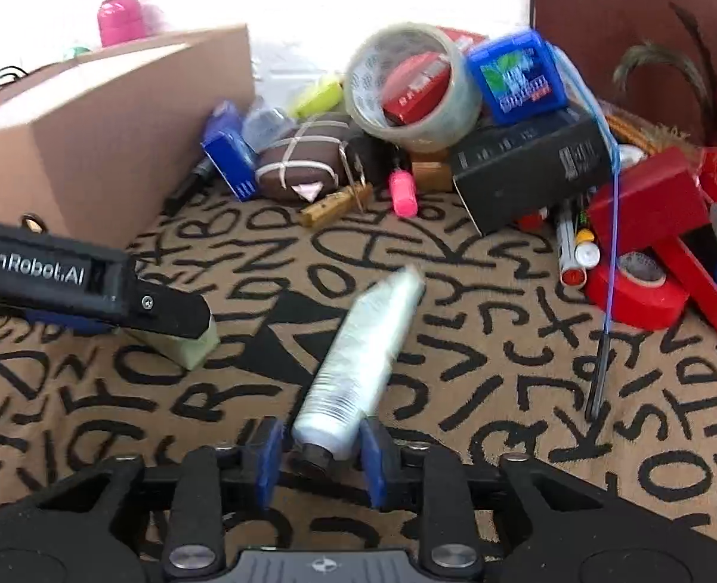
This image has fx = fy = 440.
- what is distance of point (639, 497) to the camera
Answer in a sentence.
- It's 0.141 metres away.
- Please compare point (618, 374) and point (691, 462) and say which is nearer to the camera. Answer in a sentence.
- That's point (691, 462).
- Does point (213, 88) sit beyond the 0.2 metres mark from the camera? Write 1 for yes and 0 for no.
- 1
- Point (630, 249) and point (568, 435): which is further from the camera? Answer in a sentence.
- It would be point (630, 249).
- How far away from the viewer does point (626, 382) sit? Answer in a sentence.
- It's roughly 0.188 metres from the lens.
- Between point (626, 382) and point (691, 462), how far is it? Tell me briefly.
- Somewhere around 0.054 metres.
